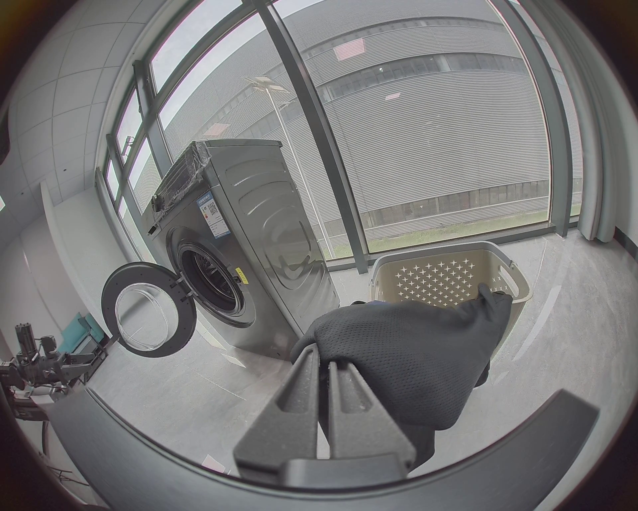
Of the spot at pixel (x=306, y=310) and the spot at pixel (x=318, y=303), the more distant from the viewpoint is the spot at pixel (x=318, y=303).
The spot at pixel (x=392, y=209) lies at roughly 0.997 m from the camera.
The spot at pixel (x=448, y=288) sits 0.496 m from the camera.
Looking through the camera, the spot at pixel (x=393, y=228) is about 1.057 m away.
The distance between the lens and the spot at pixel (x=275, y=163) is 0.569 m.
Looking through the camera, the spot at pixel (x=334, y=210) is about 1.092 m away.
